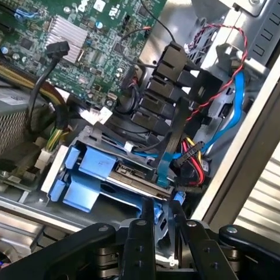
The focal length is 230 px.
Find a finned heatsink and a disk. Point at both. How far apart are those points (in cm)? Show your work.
Finned heatsink: pixel (65, 34), depth ≈ 29.3 cm
Disk: pixel (139, 181), depth ≈ 21.8 cm
Gap in the image plane ≈ 20.1 cm
Depth gap = 29.3 - 21.8 = 7.5 cm
Total distance = √(gap in the image plane² + depth gap²) = √(20.1² + 7.5²) = 21.5 cm
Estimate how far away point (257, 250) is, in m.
0.091
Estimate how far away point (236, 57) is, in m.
0.206
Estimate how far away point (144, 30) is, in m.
0.316
